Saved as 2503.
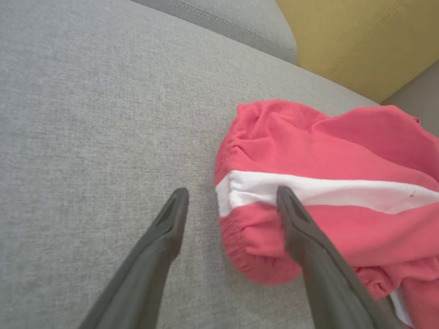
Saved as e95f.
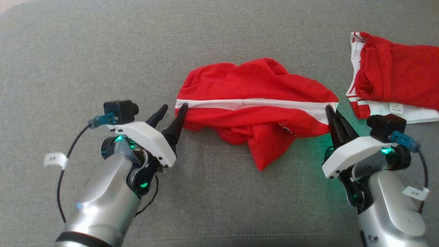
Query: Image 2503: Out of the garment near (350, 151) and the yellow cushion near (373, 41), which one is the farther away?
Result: The yellow cushion
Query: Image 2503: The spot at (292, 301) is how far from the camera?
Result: 12.7 centimeters
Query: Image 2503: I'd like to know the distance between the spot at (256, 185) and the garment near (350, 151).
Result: 9.3 centimeters
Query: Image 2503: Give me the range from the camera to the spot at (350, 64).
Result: 52.4 centimeters
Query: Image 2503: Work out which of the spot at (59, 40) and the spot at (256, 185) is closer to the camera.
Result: The spot at (256, 185)
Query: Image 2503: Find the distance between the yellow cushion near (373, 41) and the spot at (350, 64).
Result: 6.2 centimeters
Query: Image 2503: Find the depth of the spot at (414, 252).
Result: 11.7 centimeters
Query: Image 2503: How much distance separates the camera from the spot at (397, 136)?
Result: 17.3 centimeters
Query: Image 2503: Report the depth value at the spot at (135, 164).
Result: 12.8 centimeters
